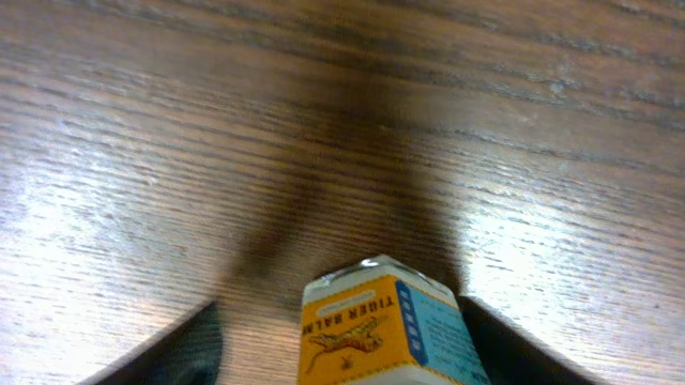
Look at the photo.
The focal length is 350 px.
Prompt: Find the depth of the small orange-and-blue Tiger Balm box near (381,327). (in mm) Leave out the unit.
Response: 69

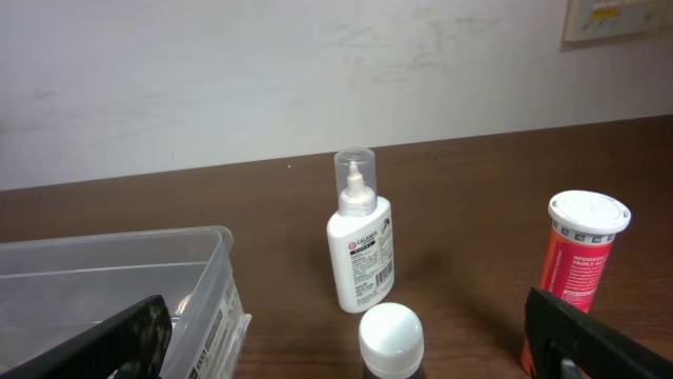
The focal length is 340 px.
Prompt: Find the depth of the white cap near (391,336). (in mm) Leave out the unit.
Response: 150

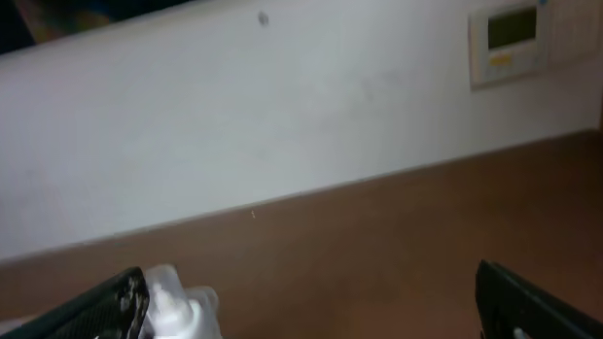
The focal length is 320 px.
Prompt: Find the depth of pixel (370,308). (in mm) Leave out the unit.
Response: 344

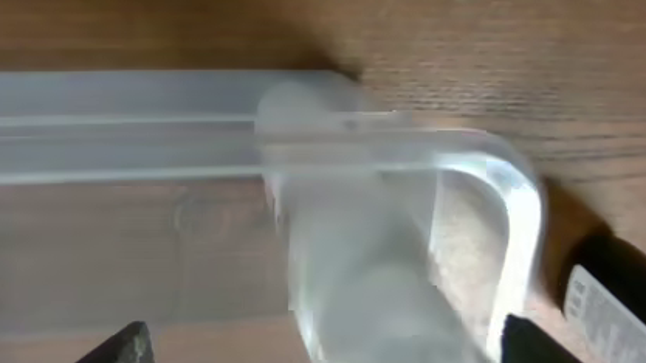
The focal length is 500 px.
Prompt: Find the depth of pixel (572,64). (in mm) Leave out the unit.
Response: 201

